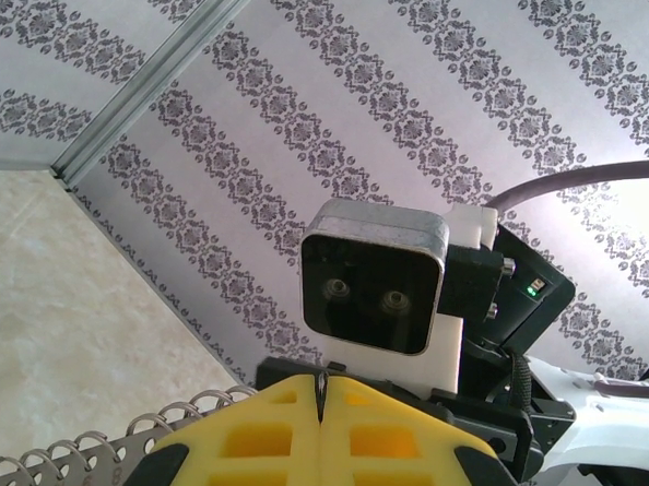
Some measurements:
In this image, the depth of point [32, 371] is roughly 409 mm.
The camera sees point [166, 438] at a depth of 66 mm.
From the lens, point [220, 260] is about 755 mm away.
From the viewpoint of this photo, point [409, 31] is 672 mm away.
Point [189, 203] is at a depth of 747 mm.
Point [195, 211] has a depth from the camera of 748 mm.
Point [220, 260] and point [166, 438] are 707 mm apart.
